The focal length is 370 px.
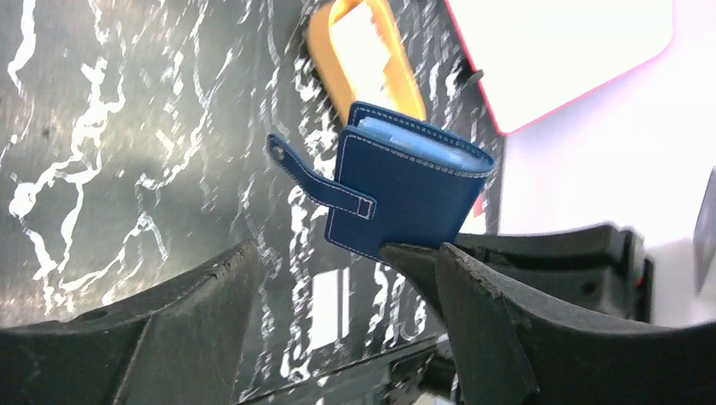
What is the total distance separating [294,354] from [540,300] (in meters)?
0.357

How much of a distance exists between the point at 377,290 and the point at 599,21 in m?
0.544

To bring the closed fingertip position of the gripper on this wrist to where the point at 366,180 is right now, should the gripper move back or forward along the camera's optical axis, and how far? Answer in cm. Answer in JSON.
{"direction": "forward", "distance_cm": 4.1}

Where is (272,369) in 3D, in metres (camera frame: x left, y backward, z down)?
(0.082, -0.377, 0.169)

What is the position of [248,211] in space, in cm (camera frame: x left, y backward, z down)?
(9.8, -34.7, 0.5)

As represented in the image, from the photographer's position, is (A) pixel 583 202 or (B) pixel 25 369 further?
(A) pixel 583 202

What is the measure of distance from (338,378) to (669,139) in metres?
0.659

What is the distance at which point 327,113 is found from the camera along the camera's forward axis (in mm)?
410

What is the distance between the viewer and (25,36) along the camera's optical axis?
0.228 metres

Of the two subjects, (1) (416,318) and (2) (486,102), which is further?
(2) (486,102)

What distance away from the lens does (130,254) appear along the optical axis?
0.277 metres

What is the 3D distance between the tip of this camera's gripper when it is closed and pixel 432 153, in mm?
63

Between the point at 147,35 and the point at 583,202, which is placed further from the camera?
the point at 583,202

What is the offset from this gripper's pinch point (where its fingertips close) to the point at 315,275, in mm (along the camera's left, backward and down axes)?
(38, -262, 60)

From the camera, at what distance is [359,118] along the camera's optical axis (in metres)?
0.187

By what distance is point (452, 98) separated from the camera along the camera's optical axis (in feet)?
1.977

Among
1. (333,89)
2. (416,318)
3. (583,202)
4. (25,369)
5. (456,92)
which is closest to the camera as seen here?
(25,369)

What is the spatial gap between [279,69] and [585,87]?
0.557 metres

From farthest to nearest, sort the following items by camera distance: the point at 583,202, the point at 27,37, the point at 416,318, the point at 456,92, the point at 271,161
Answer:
the point at 583,202, the point at 456,92, the point at 416,318, the point at 271,161, the point at 27,37

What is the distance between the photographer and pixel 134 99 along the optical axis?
0.273 metres

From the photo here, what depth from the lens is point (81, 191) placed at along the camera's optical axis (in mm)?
253

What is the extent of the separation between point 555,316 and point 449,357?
554mm

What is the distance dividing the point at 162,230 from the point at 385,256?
0.606 feet

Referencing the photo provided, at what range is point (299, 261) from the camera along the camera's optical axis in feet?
1.294

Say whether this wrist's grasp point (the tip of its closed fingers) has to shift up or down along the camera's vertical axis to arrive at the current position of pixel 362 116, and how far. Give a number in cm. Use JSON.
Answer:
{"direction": "up", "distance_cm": 6.3}

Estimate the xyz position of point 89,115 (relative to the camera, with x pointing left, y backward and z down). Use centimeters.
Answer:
(18.4, -25.4, -6.4)

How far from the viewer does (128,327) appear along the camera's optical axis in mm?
65
